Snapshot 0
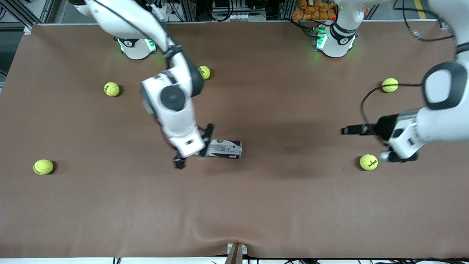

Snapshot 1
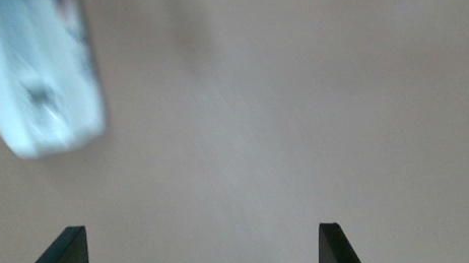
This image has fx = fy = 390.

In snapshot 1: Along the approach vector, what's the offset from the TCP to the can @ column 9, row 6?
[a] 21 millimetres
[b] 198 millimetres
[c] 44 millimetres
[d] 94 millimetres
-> d
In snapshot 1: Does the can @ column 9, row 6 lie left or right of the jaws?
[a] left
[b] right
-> a
